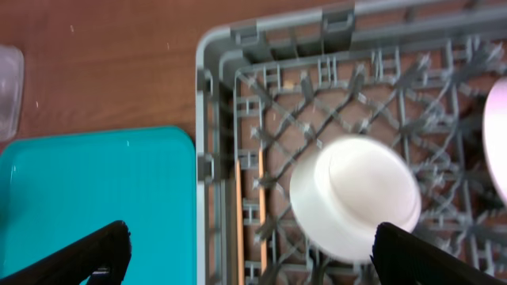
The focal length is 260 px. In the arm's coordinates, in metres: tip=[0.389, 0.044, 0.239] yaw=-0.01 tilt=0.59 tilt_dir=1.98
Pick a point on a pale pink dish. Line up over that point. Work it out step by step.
Pale pink dish: pixel (495, 110)
Going straight down, the gripper lands at: (294, 196)
Error right in the image ~ 0.155 m
Error up in the image ~ 0.072 m
Image right, in the arm's axes = (cos(yaw), sin(yaw)) = (cos(-0.01), sin(-0.01)) = (1.000, -0.010)
Image up, in the arm's axes = (-sin(yaw), cos(yaw)) = (0.010, 1.000)
Move = error right * image right + error up * image up = 0.155 * (1.000, -0.010) + 0.072 * (0.010, 1.000) = (0.156, 0.070) m
Goal = tip + move = (0.389, 0.044) + (0.156, 0.070) = (0.545, 0.114) m
Distance to move = sqrt(0.156**2 + 0.070**2) = 0.171 m
Lined up to begin with (within 0.02 m)? 0.171 >= 0.02, so no
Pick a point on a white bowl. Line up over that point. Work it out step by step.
White bowl: pixel (354, 189)
Going straight down, the gripper lands at: (294, 196)
Error right in the image ~ 0.051 m
Error up in the image ~ 0.009 m
Image right, in the arm's axes = (cos(yaw), sin(yaw)) = (cos(-0.01), sin(-0.01)) = (1.000, -0.010)
Image up, in the arm's axes = (-sin(yaw), cos(yaw)) = (0.010, 1.000)
Move = error right * image right + error up * image up = 0.051 * (1.000, -0.010) + 0.009 * (0.010, 1.000) = (0.051, 0.008) m
Goal = tip + move = (0.389, 0.044) + (0.051, 0.008) = (0.440, 0.052) m
Distance to move = sqrt(0.051**2 + 0.008**2) = 0.052 m
Lined up to begin with (within 0.02 m)? 0.052 >= 0.02, so no
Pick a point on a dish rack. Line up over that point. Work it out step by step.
Dish rack: pixel (381, 70)
Going straight down, the gripper lands at: (294, 196)
Error right in the image ~ 0.096 m
Error up in the image ~ 0.143 m
Image right, in the arm's axes = (cos(yaw), sin(yaw)) = (cos(-0.01), sin(-0.01)) = (1.000, -0.010)
Image up, in the arm's axes = (-sin(yaw), cos(yaw)) = (0.010, 1.000)
Move = error right * image right + error up * image up = 0.096 * (1.000, -0.010) + 0.143 * (0.010, 1.000) = (0.097, 0.142) m
Goal = tip + move = (0.389, 0.044) + (0.097, 0.142) = (0.486, 0.186) m
Distance to move = sqrt(0.097**2 + 0.142**2) = 0.172 m
Lined up to begin with (within 0.02 m)? 0.172 >= 0.02, so no
